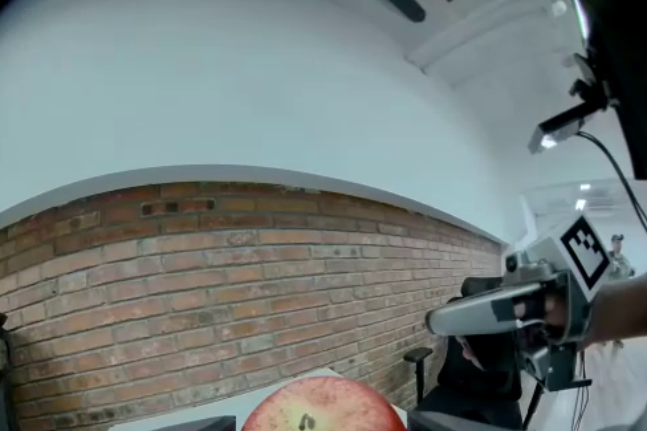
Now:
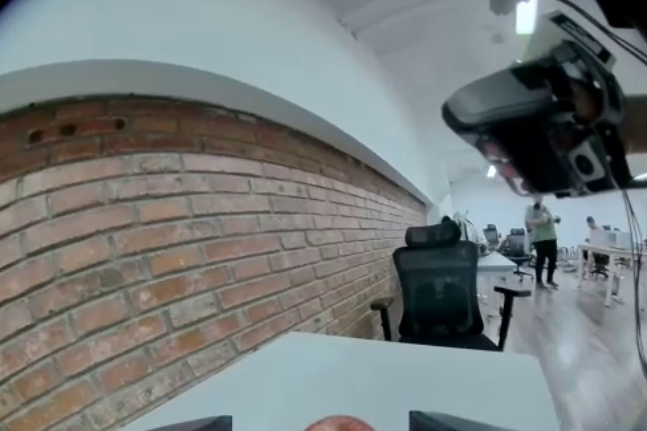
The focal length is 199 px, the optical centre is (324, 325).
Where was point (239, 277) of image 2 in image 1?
[292, 324]
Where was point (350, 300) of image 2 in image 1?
[389, 346]
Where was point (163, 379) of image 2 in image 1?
[228, 384]
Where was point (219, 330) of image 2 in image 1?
[272, 359]
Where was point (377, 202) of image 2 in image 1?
[437, 250]
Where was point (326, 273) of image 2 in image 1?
[368, 322]
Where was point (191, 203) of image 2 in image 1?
[264, 270]
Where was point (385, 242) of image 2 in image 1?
[440, 290]
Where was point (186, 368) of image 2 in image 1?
[244, 380]
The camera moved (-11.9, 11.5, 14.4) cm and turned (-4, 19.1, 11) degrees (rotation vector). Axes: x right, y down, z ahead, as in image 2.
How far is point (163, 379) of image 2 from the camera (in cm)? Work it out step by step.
Same point in image 1: (228, 384)
Lens distortion: too large to triangulate
Estimated depth ≈ 34.3 cm
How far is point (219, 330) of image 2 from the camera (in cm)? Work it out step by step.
Same point in image 1: (272, 359)
Lens distortion: too large to triangulate
Estimated depth ≈ 44.2 cm
